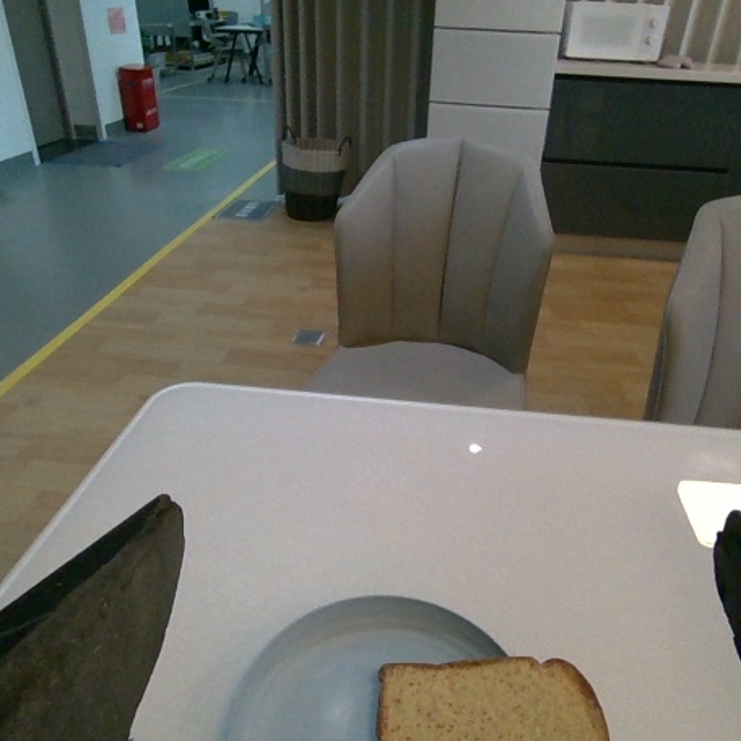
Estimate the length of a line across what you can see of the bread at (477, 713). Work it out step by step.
Real span ≈ 13.9 cm
Endpoints: (379, 713), (602, 713)
Span in pixels = 602 - 379 = 223 px
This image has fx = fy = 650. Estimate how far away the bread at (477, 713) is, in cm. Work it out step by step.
Depth = focal length × real span / span in pixels = 650 × 13.9 / 223 = 40.5 cm
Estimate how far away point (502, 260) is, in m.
1.212
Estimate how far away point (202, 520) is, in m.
0.600
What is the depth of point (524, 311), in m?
1.206
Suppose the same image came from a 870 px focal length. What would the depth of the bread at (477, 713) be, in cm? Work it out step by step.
Depth = focal length × real span / span in pixels = 870 × 13.9 / 223 = 54.2 cm
